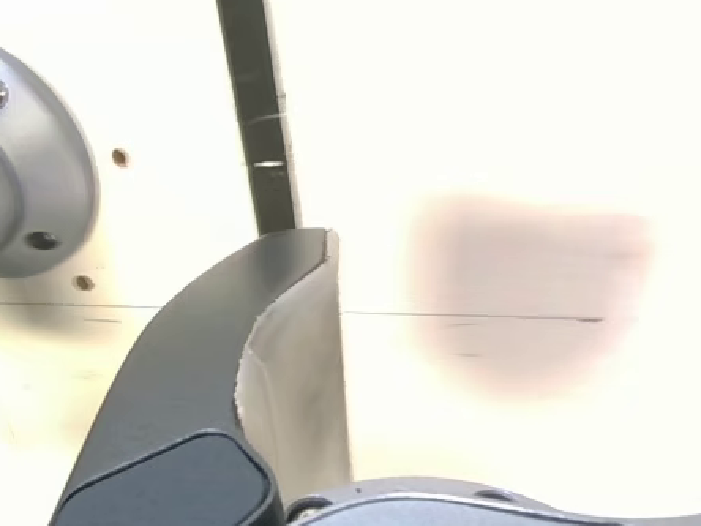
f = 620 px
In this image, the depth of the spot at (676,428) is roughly 276mm.
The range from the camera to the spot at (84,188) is 254mm.
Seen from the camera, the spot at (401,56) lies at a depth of 216mm.
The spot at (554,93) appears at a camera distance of 215mm.
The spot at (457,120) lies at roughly 224mm from the camera.
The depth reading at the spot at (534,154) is 226mm.
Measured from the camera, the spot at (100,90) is 238mm away.
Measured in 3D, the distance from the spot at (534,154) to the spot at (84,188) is 179mm.
